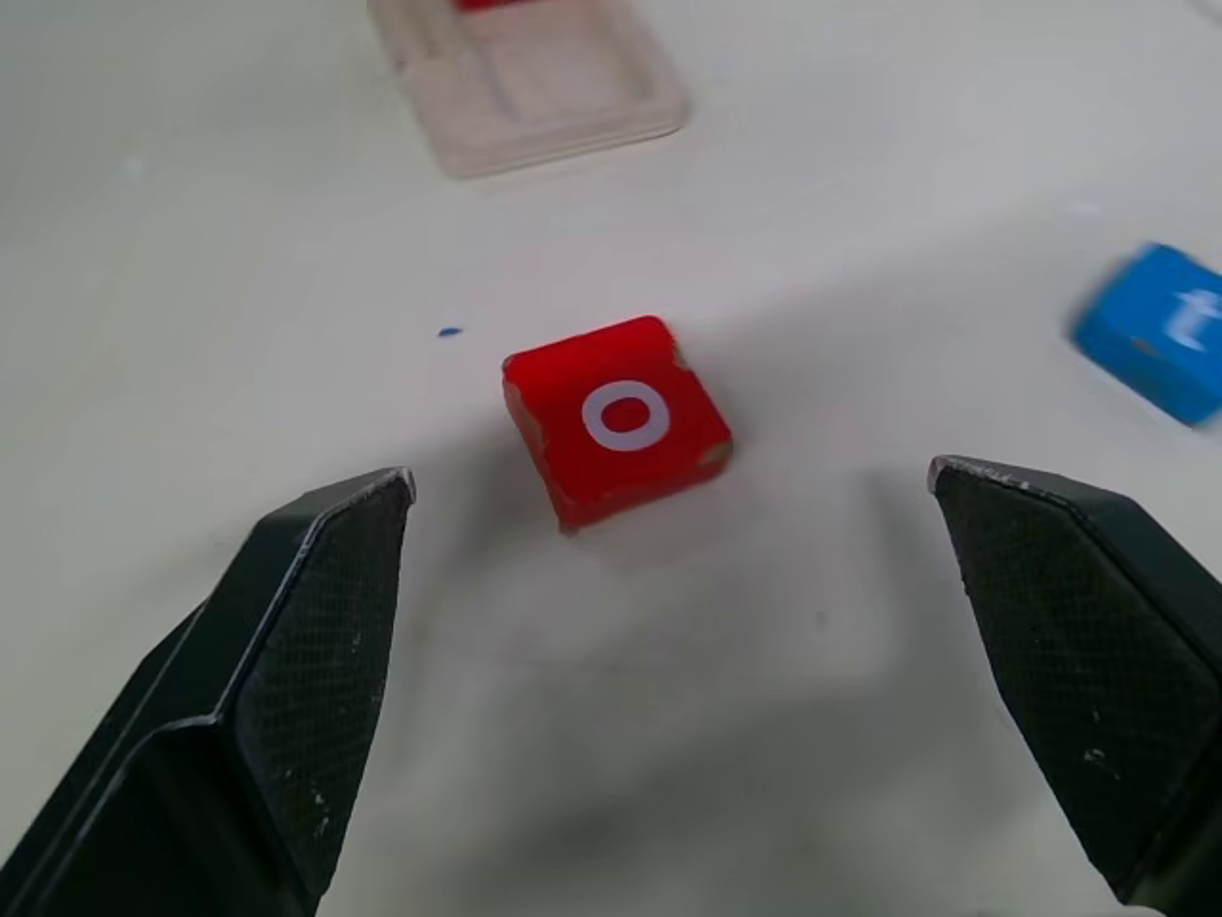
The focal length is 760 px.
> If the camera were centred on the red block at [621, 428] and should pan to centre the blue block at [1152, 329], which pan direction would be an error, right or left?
left
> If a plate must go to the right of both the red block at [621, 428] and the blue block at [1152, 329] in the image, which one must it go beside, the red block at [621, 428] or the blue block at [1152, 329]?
the blue block
